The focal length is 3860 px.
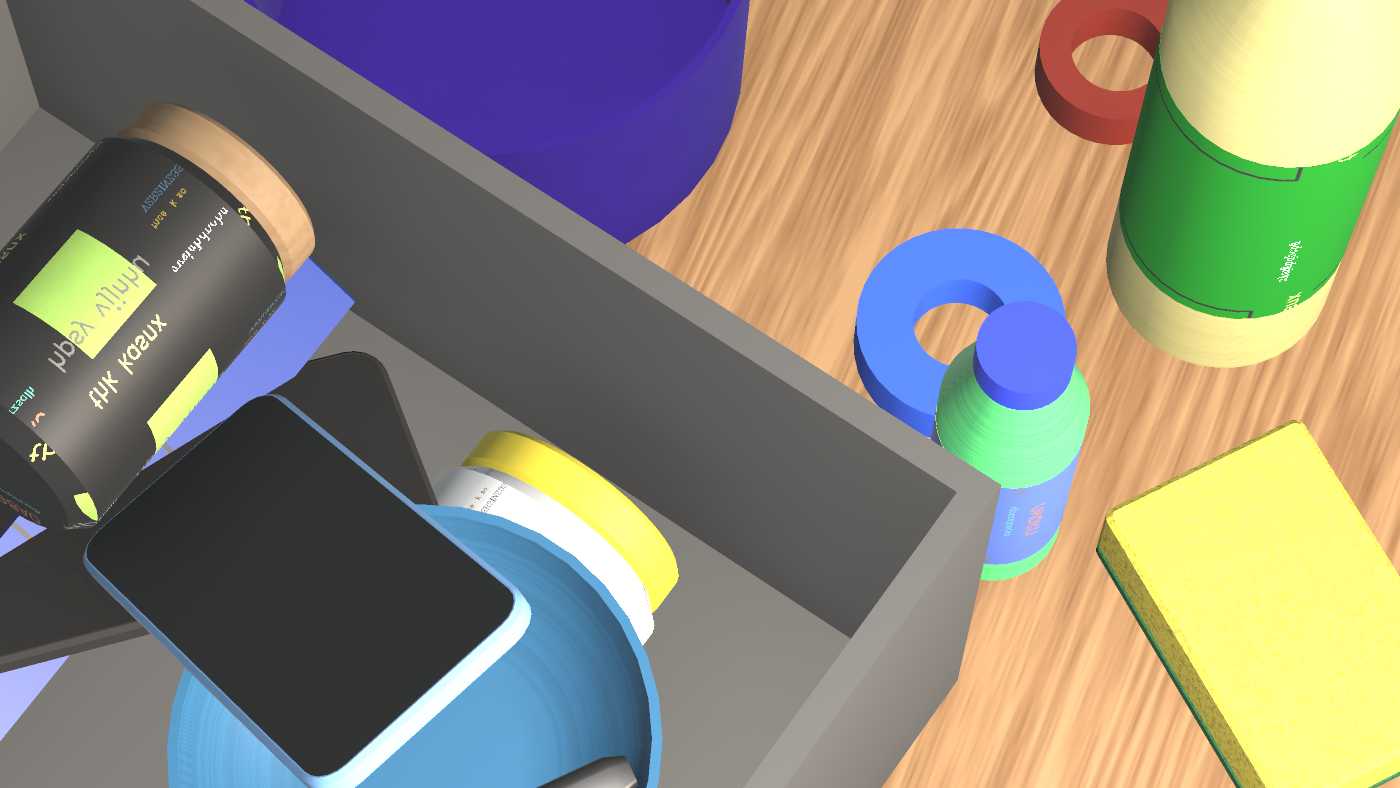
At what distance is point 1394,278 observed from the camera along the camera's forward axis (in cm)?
130.6

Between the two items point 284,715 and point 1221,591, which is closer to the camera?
point 284,715

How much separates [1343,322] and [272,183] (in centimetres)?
38.2

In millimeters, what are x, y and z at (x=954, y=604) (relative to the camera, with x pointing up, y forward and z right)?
(-62, 1144, 75)

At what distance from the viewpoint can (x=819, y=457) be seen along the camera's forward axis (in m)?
1.135

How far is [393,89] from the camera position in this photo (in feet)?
4.349

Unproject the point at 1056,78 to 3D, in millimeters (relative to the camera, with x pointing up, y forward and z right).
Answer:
(107, 1313, 121)

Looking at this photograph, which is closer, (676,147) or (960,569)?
(960,569)

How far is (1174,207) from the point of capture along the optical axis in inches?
47.56

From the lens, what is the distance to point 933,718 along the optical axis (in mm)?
1243

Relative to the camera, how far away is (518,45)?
1333 millimetres

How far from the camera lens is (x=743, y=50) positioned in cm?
129.7

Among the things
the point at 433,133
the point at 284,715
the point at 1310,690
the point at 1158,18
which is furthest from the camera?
the point at 1158,18

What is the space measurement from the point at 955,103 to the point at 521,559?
28.4 centimetres

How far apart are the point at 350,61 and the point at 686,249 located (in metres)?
0.135

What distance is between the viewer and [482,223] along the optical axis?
1150mm

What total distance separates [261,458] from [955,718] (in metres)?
0.250
